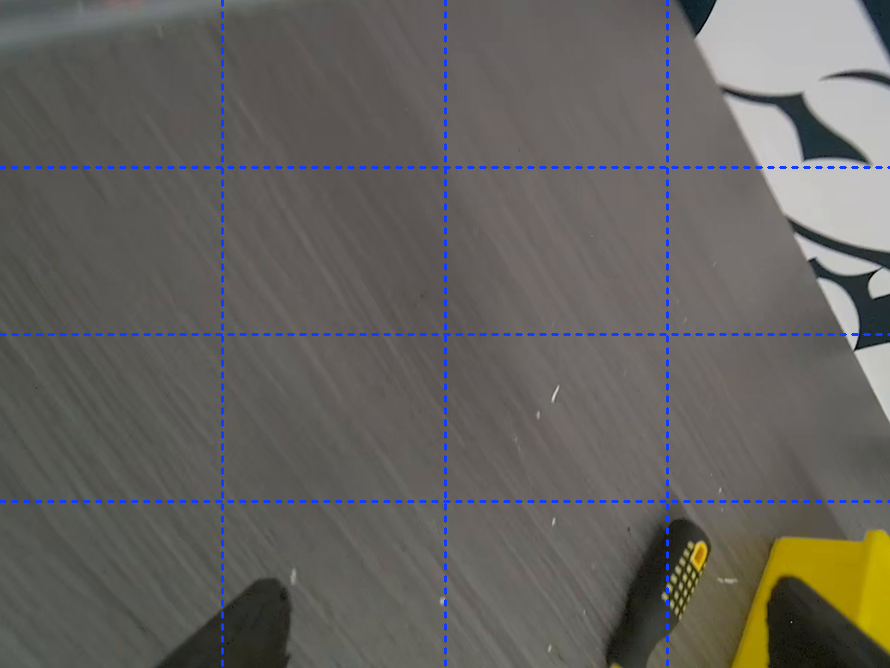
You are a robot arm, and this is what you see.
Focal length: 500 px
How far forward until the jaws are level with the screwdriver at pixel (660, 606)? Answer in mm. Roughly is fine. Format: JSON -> {"estimate_mm": 125}
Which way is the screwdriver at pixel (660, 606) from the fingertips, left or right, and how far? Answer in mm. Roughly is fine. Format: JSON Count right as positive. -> {"right_mm": 88}
